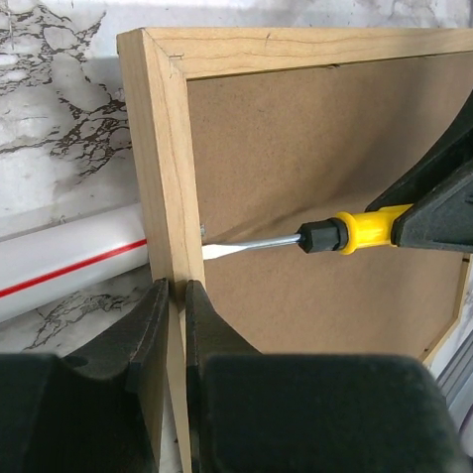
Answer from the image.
the screwdriver camera distance: 0.169 meters
side offset from the fingertips to the screwdriver: right: 0.073 meters
the wood strip near (x=156, y=88) forward distance from tips along the approach axis: 0.035 meters
